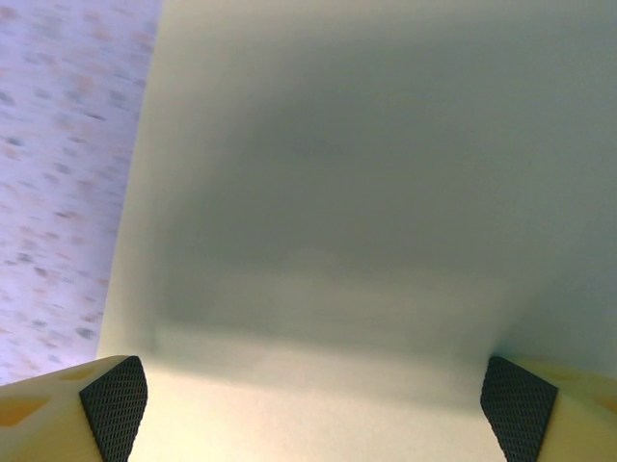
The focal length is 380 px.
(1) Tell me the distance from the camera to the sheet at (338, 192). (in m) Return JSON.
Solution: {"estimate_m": 0.089}
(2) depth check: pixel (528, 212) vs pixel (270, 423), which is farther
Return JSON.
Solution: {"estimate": "pixel (270, 423)"}
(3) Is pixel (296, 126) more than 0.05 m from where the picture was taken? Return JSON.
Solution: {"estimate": true}
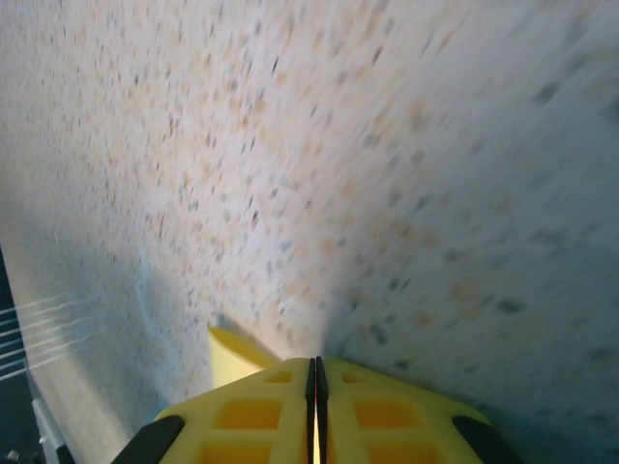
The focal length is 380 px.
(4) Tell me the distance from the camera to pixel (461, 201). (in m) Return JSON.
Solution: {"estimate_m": 0.063}
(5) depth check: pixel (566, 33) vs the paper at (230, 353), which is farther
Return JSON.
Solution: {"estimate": "paper at (230, 353)"}
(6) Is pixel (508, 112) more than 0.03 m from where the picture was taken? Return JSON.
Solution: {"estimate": true}
